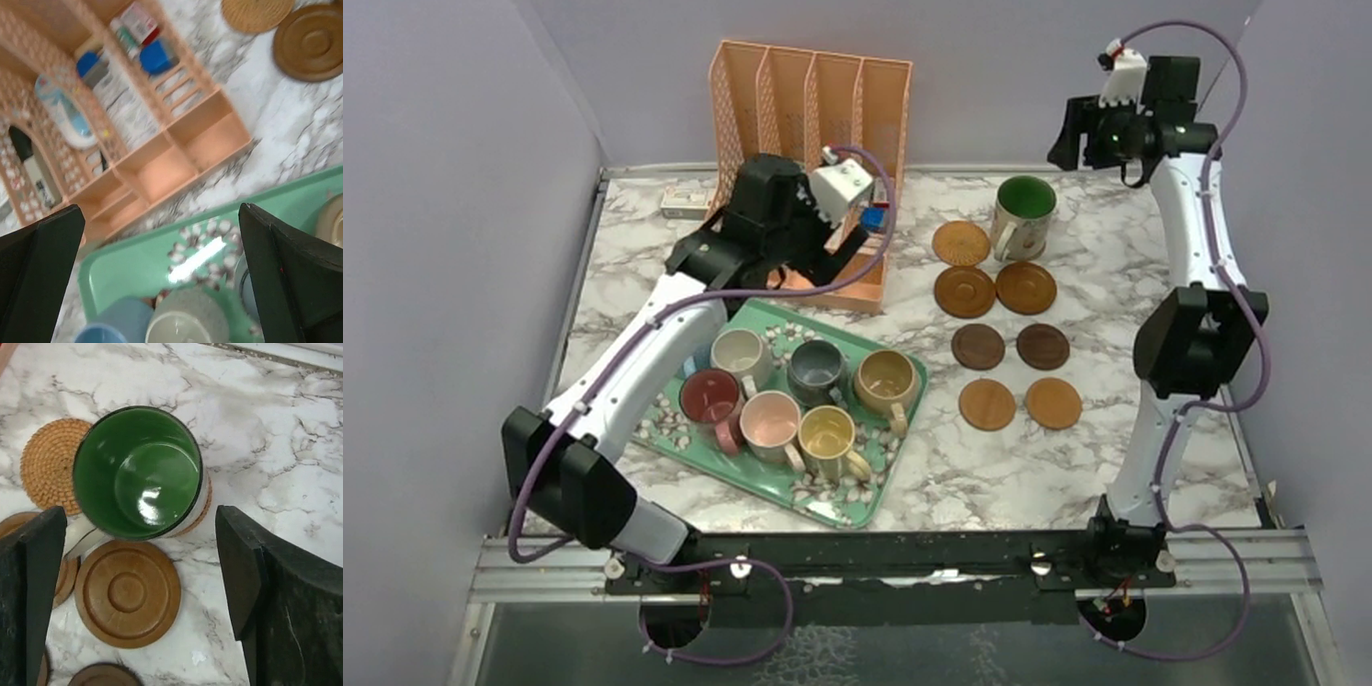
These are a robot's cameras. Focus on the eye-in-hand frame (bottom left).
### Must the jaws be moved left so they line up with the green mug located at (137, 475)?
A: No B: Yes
B

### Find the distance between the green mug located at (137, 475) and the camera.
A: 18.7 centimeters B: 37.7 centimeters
B

